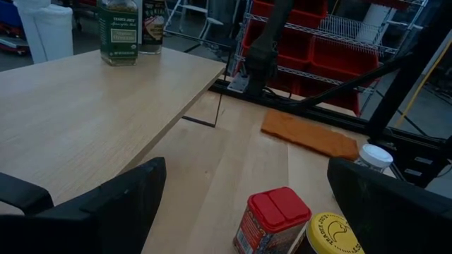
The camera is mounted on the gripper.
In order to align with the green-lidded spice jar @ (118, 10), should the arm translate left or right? Should be left.
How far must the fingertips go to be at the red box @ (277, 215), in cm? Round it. Around 15 cm, I'd say.
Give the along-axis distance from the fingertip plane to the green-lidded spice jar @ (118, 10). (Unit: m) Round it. 0.24 m along the approach axis.
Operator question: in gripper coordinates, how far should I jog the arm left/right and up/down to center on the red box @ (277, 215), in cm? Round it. The in-plane displacement from the gripper axis to the red box @ (277, 215) amounts to 4 cm to the right and 11 cm down.
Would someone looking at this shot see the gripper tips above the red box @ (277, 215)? Yep.
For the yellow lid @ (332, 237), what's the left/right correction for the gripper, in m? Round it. Roughly 0.08 m to the right for the yellow lid @ (332, 237).
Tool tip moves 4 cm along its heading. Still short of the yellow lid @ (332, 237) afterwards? Yep.
